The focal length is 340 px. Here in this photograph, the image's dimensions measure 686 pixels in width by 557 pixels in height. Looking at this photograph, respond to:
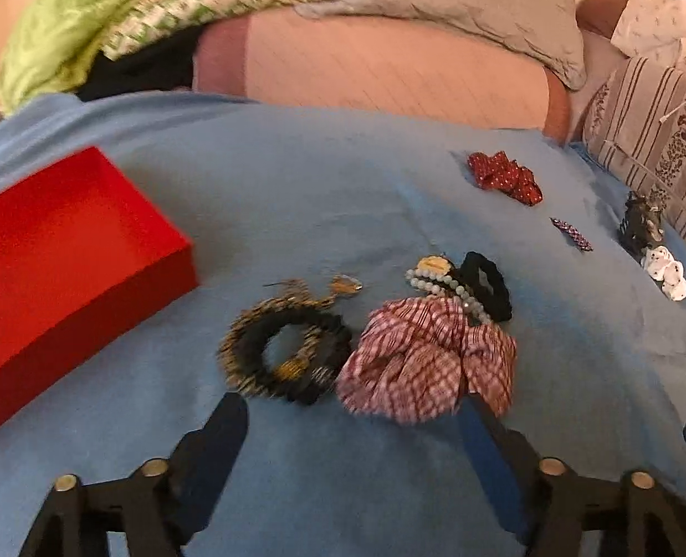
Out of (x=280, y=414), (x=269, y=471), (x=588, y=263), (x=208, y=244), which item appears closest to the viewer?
(x=269, y=471)

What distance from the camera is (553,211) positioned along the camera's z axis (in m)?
0.373

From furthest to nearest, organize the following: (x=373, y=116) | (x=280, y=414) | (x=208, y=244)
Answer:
(x=373, y=116), (x=208, y=244), (x=280, y=414)

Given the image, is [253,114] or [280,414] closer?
[280,414]

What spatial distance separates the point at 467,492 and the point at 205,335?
0.164 meters

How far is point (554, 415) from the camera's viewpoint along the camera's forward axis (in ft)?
0.553

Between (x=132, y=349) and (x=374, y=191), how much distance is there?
9.97 inches

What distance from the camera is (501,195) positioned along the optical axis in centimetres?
37.2

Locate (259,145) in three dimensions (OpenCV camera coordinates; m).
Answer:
(-0.099, -0.159, 0.374)

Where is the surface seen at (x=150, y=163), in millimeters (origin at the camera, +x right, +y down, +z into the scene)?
(-214, -133, 322)

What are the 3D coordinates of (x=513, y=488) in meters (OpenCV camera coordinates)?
(0.039, 0.048, 0.060)

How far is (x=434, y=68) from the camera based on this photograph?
1.778 feet

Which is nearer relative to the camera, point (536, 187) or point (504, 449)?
point (504, 449)

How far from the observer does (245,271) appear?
22.6 cm

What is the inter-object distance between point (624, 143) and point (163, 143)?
2.799 ft

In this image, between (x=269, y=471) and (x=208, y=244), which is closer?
(x=269, y=471)

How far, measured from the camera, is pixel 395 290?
0.761ft

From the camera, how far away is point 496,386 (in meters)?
0.143

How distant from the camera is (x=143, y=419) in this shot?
0.139 metres

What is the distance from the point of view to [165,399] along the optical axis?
0.150 m

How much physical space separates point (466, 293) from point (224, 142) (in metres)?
0.327

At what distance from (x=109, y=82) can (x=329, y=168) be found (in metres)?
0.510

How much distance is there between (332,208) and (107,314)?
200mm
